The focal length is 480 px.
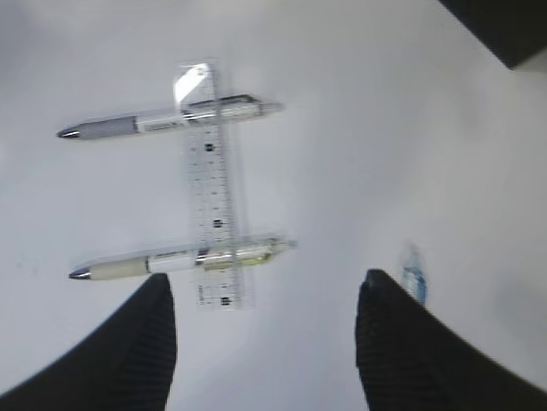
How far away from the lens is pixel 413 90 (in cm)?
31.7

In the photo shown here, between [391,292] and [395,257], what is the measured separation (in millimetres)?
222

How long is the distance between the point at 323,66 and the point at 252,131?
0.064 m

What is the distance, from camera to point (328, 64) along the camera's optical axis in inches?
12.57

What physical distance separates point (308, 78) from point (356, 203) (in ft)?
0.293

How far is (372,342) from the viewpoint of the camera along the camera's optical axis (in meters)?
0.107

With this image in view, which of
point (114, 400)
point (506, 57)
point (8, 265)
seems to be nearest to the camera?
point (114, 400)

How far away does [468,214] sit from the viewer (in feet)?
1.036

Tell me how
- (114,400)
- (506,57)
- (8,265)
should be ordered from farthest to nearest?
(8,265), (506,57), (114,400)

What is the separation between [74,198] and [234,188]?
0.110 meters

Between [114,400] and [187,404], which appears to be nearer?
[114,400]

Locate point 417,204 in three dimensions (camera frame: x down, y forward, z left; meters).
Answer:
(-0.001, 0.317, -0.094)

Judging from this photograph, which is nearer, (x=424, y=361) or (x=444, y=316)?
(x=424, y=361)

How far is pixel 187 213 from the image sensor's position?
1.068ft

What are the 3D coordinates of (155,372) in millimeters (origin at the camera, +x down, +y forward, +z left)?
(34, 101, 24)

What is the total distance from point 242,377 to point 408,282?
0.411 ft

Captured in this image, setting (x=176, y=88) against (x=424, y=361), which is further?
(x=176, y=88)

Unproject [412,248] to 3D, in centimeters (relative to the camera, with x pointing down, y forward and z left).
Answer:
(2.8, 31.8, -9.1)

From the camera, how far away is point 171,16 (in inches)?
12.79

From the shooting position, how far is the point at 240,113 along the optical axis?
316 mm

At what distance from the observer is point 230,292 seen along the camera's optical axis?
1.060 ft

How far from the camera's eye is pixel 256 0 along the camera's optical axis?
321 millimetres

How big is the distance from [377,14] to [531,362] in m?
0.245
